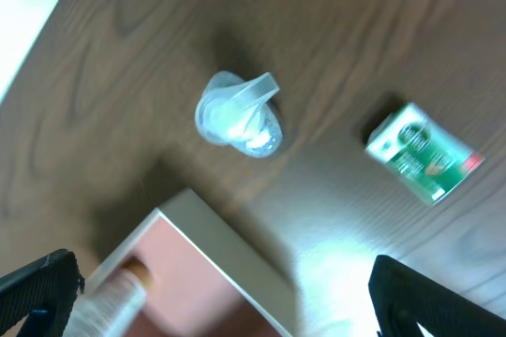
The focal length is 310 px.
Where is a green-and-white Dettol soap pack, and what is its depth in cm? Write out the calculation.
Pixel: (420, 151)
Opposite edges: (384, 120), (459, 184)
Size in the image = √((459 − 384)² + (184 − 120)²) = 99 px
Actual size ≈ 9.0 cm
Depth = focal length × actual size ÷ size in the image = 310 × 9.0 ÷ 99 = 28.2 cm
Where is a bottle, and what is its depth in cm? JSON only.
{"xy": [236, 120], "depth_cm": 19.4}
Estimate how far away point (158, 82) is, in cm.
36.9
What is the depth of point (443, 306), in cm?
6.5
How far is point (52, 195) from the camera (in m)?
0.435
